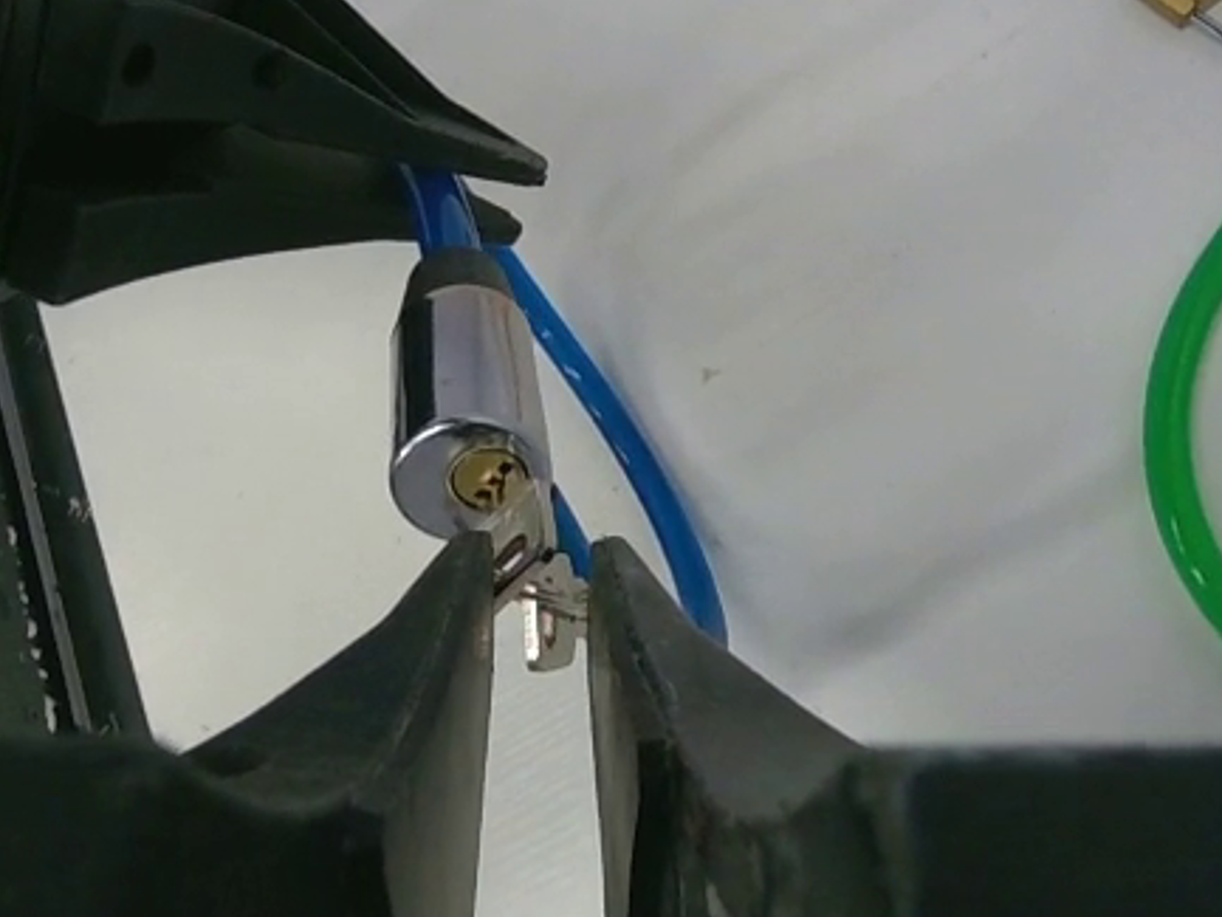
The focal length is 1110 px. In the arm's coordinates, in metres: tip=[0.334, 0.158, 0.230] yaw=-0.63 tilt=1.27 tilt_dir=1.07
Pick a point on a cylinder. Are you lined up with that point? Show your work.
Cylinder: at (469, 433)
Going straight down, the gripper lands at: (835, 727)
Offset right in the picture ≈ -0.014 m
Offset up in the picture ≈ 0.022 m
Picture right, in the arm's axes = (cos(yaw), sin(yaw)) = (cos(-0.63), sin(-0.63)) = (0.808, -0.589)
Picture up, in the arm's axes = (-sin(yaw), cos(yaw)) = (0.589, 0.808)
Move = offset right · picture right + offset up · picture up = -0.014 · (0.808, -0.589) + 0.022 · (0.589, 0.808) = (0.002, 0.026) m
New position = tip + move = (0.334, 0.158) + (0.002, 0.026) = (0.336, 0.184) m
Length of the move = √(0.002² + 0.026²) = 0.026 m
Lined up (within 0.02 m)? 0.026 ≥ 0.02, so no
